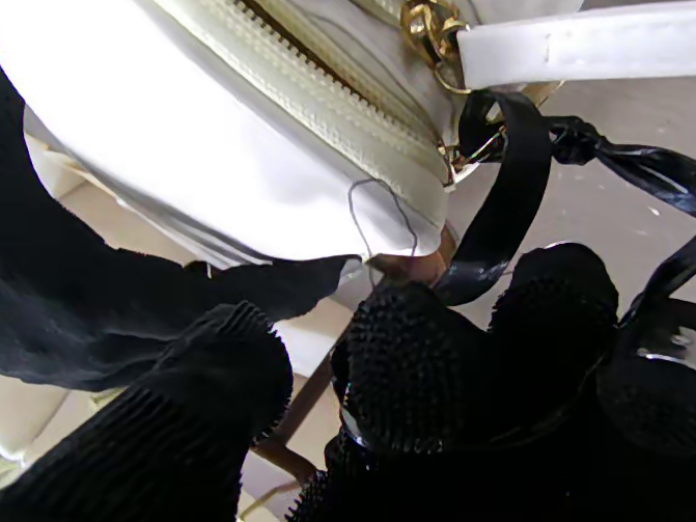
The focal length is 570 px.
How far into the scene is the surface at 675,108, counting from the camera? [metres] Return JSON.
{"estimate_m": 0.165}
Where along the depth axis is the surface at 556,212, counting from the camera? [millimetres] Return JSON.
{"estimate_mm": 250}
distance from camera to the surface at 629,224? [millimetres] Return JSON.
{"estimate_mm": 225}
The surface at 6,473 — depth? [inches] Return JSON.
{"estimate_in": 26.5}
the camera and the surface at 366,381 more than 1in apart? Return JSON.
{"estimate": true}
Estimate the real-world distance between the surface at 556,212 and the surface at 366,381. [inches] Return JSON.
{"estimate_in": 8.0}
